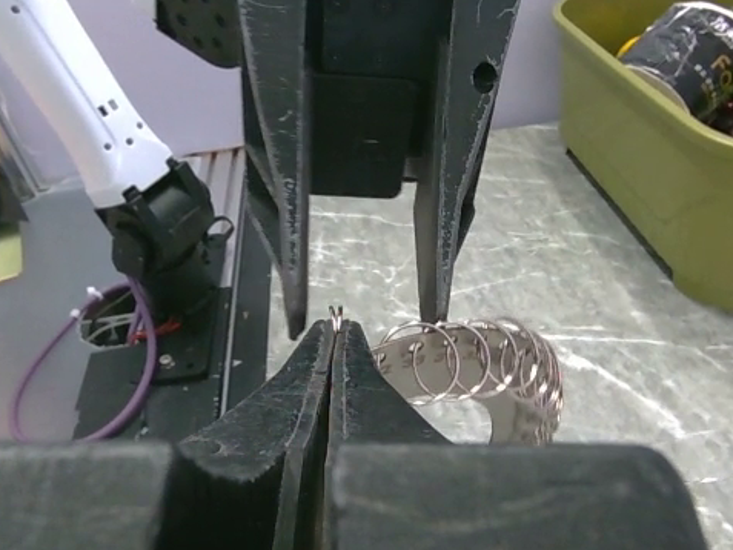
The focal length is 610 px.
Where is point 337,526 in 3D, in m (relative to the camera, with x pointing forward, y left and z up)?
(0.032, 0.002, -0.013)

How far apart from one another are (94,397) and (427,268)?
43.3cm

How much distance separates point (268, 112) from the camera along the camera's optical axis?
178 millimetres

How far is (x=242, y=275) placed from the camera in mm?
632

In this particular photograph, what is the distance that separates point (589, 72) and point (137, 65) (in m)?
0.53

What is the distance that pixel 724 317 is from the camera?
20.46 inches

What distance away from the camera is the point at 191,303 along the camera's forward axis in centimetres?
57.0

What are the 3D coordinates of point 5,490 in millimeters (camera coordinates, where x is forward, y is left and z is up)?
(32, 20, -12)

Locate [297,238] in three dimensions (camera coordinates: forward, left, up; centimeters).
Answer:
(17.6, 2.0, 1.1)

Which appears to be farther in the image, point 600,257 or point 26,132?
point 26,132

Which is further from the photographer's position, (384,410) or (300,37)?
(300,37)

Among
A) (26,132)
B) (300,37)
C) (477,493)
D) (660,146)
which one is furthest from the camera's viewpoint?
(26,132)

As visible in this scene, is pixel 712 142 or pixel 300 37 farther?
pixel 712 142

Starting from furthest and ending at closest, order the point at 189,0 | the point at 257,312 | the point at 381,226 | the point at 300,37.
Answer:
1. the point at 381,226
2. the point at 257,312
3. the point at 189,0
4. the point at 300,37

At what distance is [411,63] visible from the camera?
201 mm

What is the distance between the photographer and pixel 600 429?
453 millimetres

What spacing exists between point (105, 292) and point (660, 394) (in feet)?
1.71

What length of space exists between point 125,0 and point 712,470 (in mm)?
736

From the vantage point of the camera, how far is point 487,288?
57.6 centimetres

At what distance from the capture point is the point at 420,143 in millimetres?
219

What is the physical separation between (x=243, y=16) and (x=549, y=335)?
42.2 cm

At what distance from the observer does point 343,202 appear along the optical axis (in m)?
0.71

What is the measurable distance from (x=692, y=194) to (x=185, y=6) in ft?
1.30
